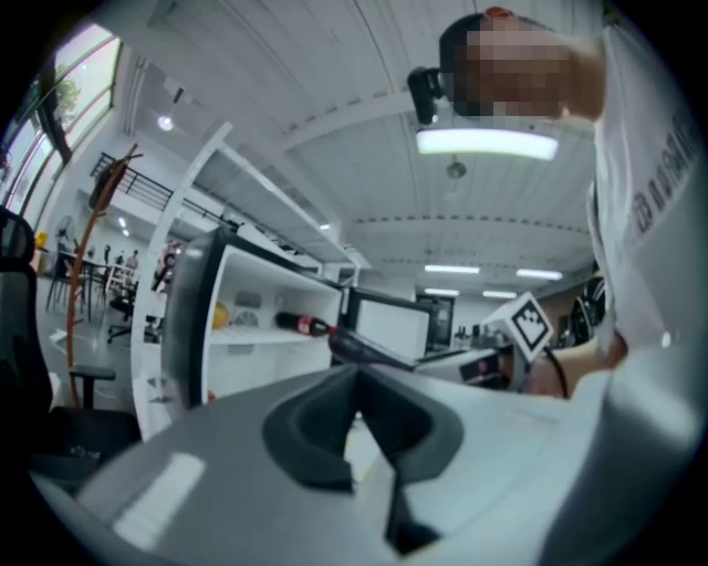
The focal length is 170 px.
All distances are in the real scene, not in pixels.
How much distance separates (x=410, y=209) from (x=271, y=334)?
8.794ft

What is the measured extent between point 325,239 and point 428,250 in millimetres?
2858

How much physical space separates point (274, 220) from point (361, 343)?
1.495 metres

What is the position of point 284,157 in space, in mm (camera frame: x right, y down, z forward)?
(-772, -1381, 1499)

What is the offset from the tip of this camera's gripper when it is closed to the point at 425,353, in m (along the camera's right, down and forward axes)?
(0.291, 0.247, 0.539)

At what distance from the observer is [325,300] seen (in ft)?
1.801

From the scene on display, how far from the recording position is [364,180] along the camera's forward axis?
2047mm

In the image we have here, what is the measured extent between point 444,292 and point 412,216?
4.034 metres

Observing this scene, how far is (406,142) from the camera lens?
137.3 cm

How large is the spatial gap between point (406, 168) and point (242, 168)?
68.70 inches

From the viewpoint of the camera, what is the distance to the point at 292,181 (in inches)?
73.13

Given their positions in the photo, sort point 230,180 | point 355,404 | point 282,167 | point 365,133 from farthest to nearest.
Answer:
1. point 282,167
2. point 365,133
3. point 230,180
4. point 355,404

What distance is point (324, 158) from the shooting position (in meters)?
1.753

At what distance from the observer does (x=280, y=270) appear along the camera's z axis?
1.050 feet

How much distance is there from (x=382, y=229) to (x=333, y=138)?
5.758 feet

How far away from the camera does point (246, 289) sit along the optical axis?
0.443 m

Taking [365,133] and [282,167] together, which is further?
[282,167]

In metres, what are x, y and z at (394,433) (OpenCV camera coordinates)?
(0.020, 0.076, 0.066)

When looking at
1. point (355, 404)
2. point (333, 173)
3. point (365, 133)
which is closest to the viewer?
point (355, 404)

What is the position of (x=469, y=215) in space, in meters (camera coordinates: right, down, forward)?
(1.802, -1.071, 2.221)

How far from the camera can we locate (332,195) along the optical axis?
2375 mm

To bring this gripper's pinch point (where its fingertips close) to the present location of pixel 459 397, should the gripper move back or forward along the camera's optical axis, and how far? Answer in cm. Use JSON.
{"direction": "back", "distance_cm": 5.6}

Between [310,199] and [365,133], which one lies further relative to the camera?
[310,199]

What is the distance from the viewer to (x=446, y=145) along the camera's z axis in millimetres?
1004

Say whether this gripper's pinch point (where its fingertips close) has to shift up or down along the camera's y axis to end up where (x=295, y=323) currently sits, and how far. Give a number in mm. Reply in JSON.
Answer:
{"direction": "down", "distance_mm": 75}

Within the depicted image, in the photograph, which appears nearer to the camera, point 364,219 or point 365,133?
point 365,133

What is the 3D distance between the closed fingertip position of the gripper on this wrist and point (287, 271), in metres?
0.281
